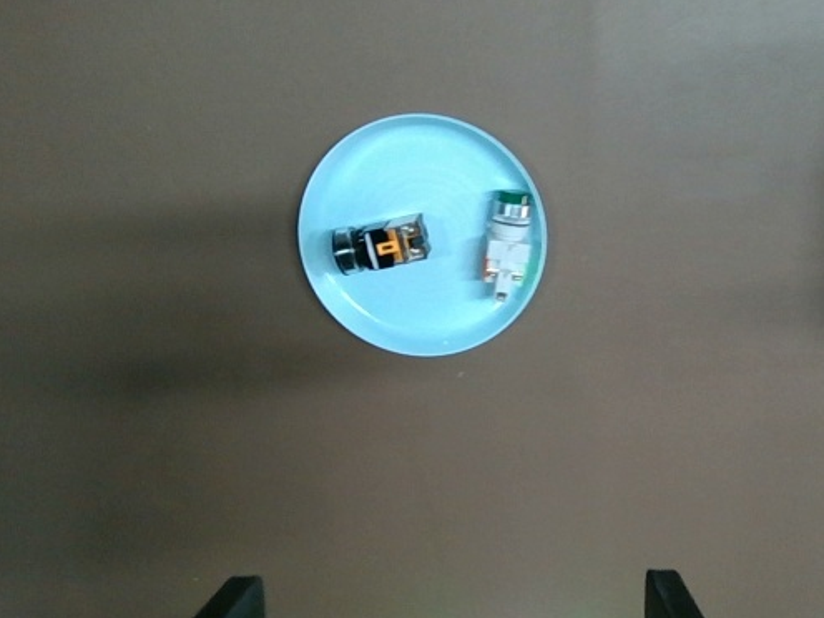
For the next grasp on the component @ (392, 243), shift left or shift right?
1. left 2. right
1.
How far should I advance the hand so its fingertips are level with the component @ (392, 243)?
1. 693 mm 2. 314 mm 3. 466 mm 4. 211 mm
2.
Forward gap along the tool axis between gripper tips and the light blue plate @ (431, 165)?
1. 195 mm 2. 68 mm 3. 115 mm 4. 329 mm
4.
what sideways move puts the gripper in line with the light blue plate?
1. right: 42 mm 2. left: 42 mm
2.
